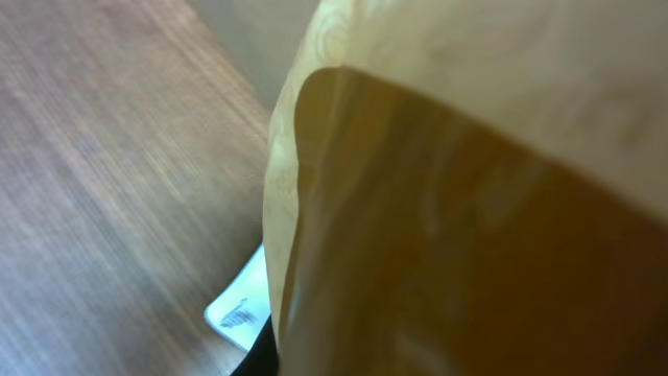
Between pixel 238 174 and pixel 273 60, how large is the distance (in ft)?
0.377

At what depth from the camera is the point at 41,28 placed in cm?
24.2

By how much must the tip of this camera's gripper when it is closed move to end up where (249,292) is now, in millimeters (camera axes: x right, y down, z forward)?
(-42, 21, 83)

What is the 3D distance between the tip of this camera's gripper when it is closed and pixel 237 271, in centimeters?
16.0

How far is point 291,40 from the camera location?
28.5 cm

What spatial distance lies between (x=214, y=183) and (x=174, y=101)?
7.7 centimetres

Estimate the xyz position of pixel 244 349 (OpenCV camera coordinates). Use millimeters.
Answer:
(-54, 103, 213)

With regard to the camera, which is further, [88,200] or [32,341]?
[88,200]

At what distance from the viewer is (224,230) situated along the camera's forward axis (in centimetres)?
24.7

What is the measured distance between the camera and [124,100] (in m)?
0.251

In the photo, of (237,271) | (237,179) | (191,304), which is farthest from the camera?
(237,179)

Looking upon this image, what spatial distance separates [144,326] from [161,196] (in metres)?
0.084

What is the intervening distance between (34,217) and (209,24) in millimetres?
230

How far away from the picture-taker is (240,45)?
331mm

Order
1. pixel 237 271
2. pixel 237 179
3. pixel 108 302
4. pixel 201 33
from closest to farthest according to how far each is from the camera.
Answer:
pixel 108 302 < pixel 237 271 < pixel 237 179 < pixel 201 33

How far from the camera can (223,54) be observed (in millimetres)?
323

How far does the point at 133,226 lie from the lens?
0.217 m

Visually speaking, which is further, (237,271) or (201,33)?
(201,33)

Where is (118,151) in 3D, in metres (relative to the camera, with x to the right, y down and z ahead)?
(-0.147, -0.024, 0.232)

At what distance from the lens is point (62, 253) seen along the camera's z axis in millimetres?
191

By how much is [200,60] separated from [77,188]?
15.6 cm

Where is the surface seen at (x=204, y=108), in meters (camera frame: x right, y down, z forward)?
(-0.107, -0.066, 0.284)

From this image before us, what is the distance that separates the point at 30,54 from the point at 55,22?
1.46 inches

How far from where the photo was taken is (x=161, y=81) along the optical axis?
274 millimetres

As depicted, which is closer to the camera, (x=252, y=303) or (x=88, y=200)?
(x=252, y=303)

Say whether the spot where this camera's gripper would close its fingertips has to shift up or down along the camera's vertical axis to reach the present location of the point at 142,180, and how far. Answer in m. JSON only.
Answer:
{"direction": "up", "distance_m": 0.039}
